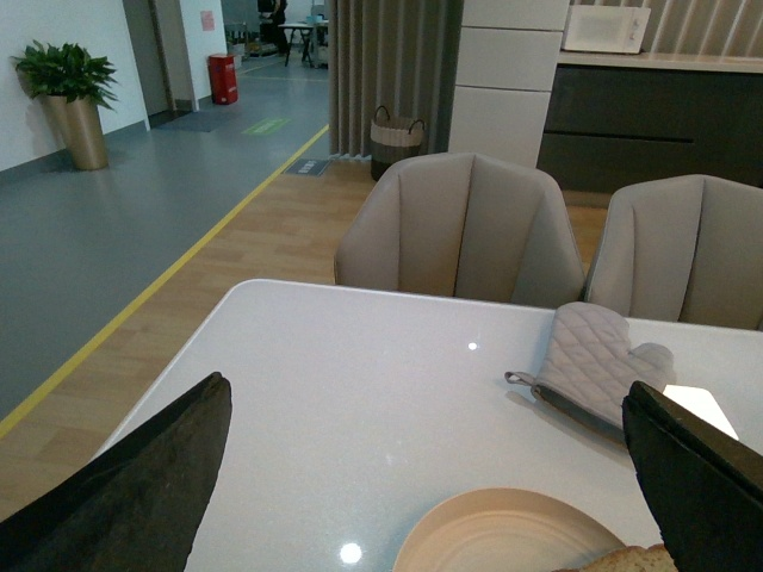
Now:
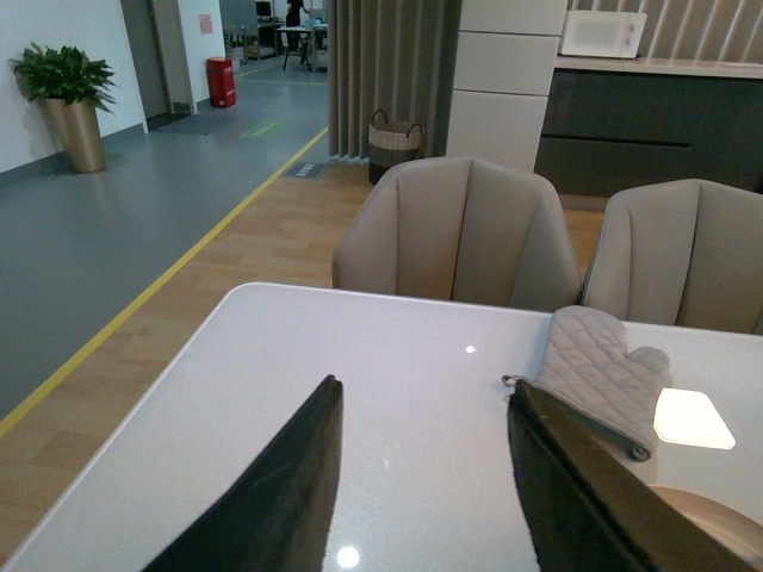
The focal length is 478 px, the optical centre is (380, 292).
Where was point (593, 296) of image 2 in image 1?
[596, 292]
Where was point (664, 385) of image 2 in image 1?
[668, 382]
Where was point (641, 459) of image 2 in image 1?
hidden
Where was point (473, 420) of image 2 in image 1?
[476, 416]
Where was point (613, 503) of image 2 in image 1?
on the gripper
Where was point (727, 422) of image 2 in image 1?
[731, 420]
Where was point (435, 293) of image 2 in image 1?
[438, 290]
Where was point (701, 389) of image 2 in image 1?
[704, 385]
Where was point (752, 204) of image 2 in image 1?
[757, 200]
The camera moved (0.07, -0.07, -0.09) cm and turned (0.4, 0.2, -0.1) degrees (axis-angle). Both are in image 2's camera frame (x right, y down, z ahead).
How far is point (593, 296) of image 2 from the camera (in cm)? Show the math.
Same point in image 1: (596, 292)
Lens distortion: small
Corrected for the turn = (596, 292) rotated by (-0.4, -0.2, 0.1) degrees = (594, 296)
Shift in x = 594 − 593 = 1 px, too small to triangulate
Depth by eye ≈ 81.8 cm
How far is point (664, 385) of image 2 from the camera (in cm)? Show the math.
Same point in image 1: (668, 382)
Lens distortion: small
Corrected for the turn = (668, 382) rotated by (-0.4, -0.2, 0.1) degrees = (666, 386)
Shift in x = 666 − 664 = 2 px, too small to triangulate
Depth by eye ≈ 61.2 cm
